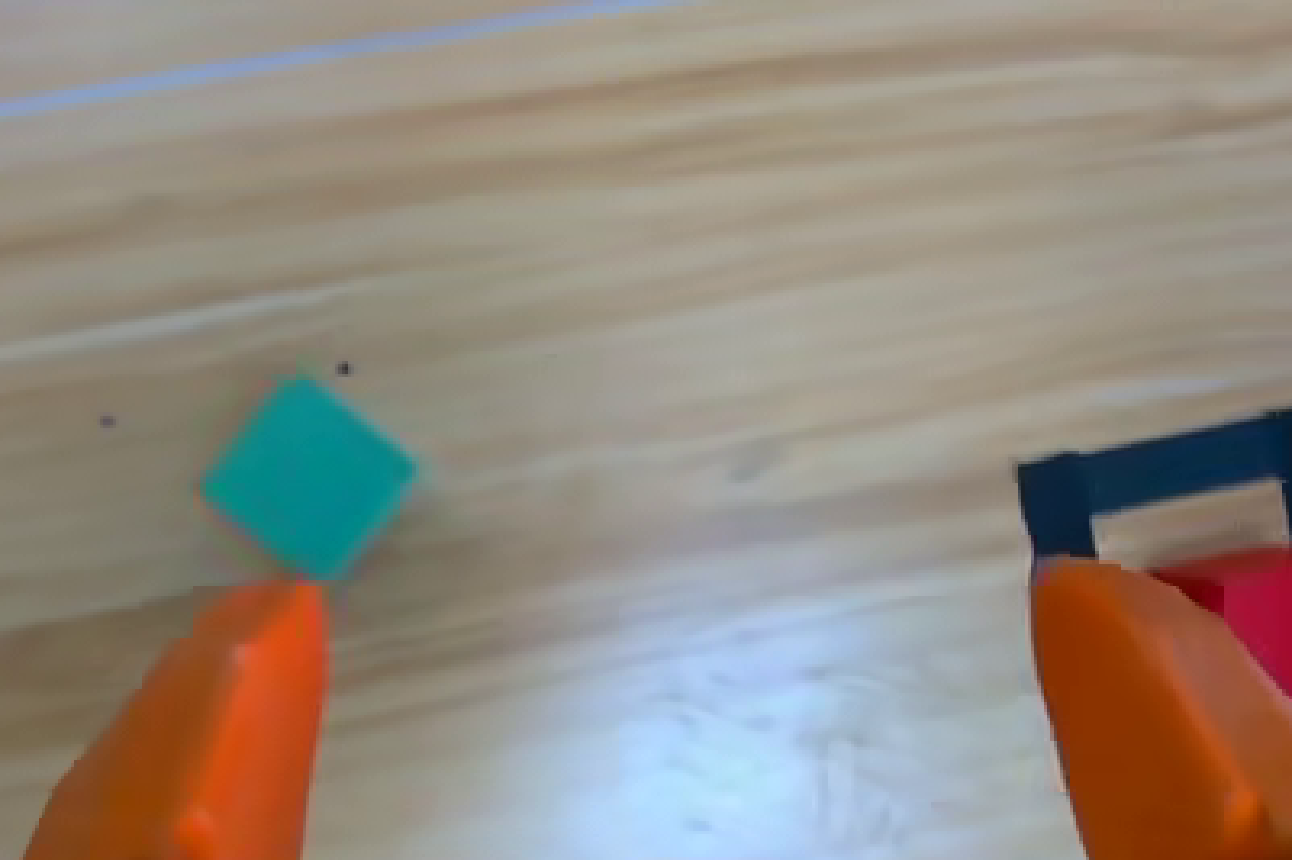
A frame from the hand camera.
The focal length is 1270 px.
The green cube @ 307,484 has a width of 4.2 centimetres.
